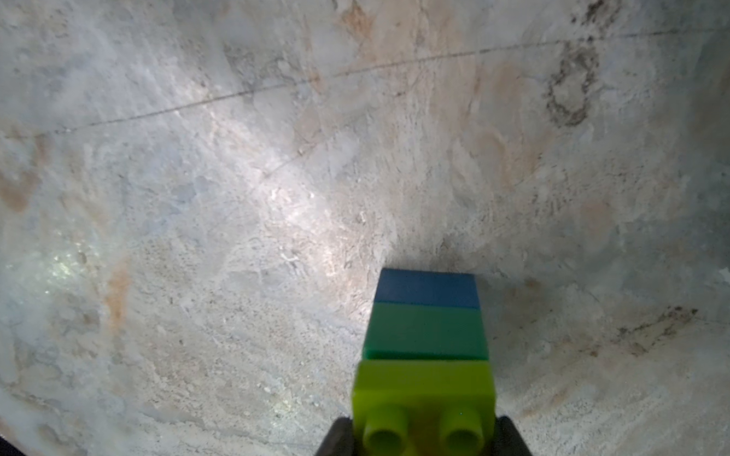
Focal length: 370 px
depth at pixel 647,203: 10.4 cm
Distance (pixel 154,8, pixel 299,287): 8.4 cm
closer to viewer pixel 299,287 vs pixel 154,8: Pixel 154,8
